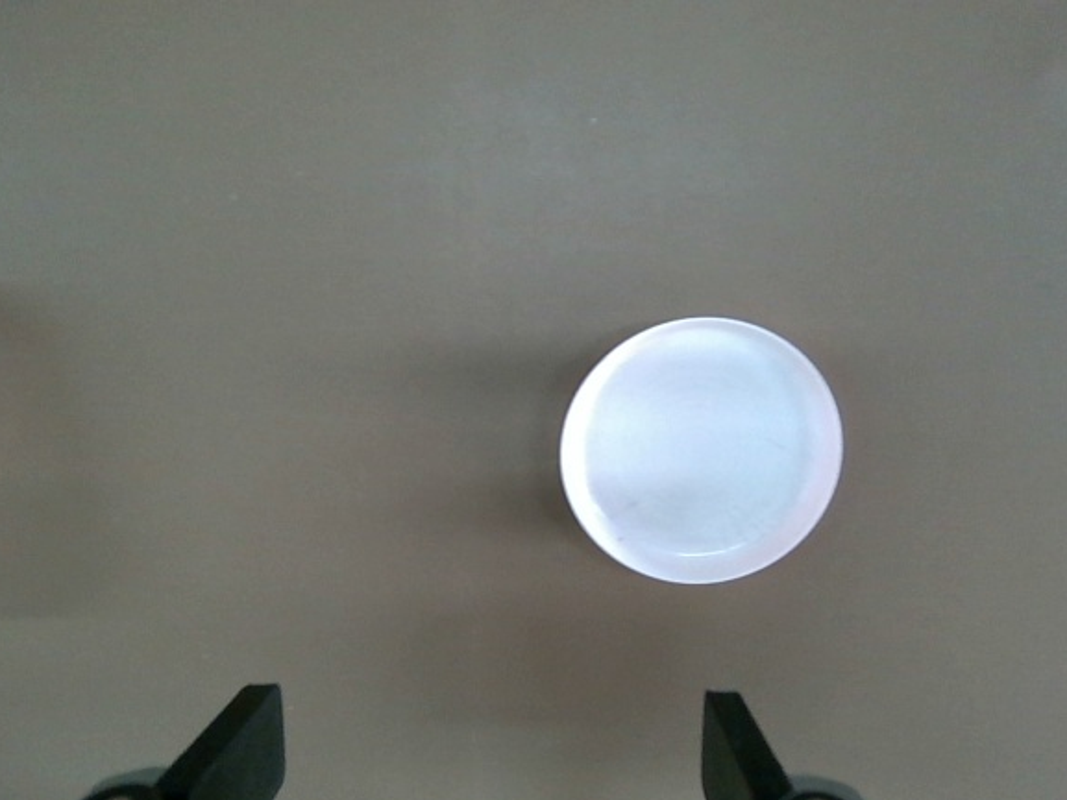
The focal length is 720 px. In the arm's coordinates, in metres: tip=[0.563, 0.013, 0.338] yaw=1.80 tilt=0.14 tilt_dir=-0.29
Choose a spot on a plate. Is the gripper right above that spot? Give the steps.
Plate: pixel (703, 451)
Going straight down, the gripper lands at: (559, 417)
Gap right in the image ≈ 0.099 m
Gap up in the image ≈ -0.023 m
Image right, in the arm's axes = (cos(yaw), sin(yaw)) = (cos(1.80), sin(1.80)) = (-0.227, 0.974)
Image up, in the arm's axes = (-sin(yaw), cos(yaw)) = (-0.974, -0.227)
Move = gap right × image right + gap up × image up = 0.099 × (-0.227, 0.974) + (-0.023) × (-0.974, -0.227) = (0.000, 0.102) m
Target = tip + move = (0.563, 0.013) + (0.000, 0.102) = (0.563, 0.115) m
Length of the move = √(0.000² + 0.102²) = 0.102 m
Lined up (within 0.02 m)? 0.102 ≥ 0.02, so no
